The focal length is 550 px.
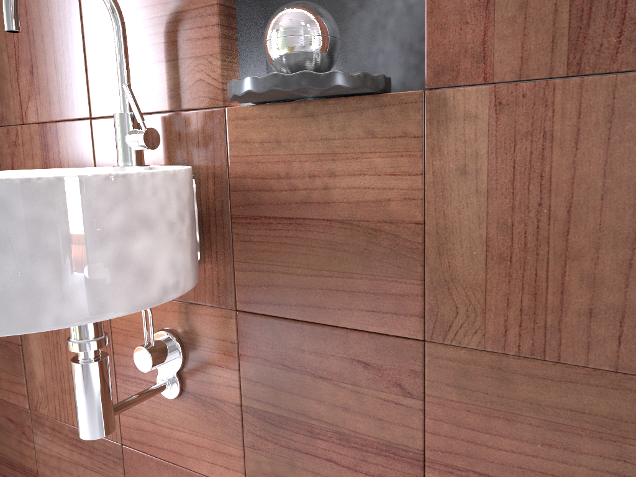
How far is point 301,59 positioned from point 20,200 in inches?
14.3

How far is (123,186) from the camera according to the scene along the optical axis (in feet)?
2.06

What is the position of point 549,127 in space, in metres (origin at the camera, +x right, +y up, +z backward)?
(0.25, 0.12, -0.60)

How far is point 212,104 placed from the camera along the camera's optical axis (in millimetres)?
841

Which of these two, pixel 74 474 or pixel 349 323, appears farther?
pixel 74 474

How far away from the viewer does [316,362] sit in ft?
2.67

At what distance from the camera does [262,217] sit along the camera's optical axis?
0.82 m

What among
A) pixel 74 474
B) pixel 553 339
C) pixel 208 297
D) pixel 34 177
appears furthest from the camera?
pixel 74 474

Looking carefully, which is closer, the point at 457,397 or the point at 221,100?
the point at 457,397

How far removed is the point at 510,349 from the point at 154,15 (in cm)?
73

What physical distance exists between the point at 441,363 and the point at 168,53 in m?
0.63

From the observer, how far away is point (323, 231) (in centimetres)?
77

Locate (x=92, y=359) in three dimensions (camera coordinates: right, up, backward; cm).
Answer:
(-34, -18, -83)

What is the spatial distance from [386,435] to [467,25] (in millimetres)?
542

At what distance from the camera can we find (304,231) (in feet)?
2.58

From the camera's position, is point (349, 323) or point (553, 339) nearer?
point (553, 339)

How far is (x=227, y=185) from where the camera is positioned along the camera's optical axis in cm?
85

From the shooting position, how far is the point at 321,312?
79cm

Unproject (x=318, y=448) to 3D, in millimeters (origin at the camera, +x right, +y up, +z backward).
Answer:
(1, -319, -835)

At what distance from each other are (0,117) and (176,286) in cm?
71

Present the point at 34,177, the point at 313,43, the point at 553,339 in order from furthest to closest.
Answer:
the point at 313,43
the point at 553,339
the point at 34,177

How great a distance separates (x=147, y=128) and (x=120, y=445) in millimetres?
647

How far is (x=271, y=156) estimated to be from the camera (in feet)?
2.62
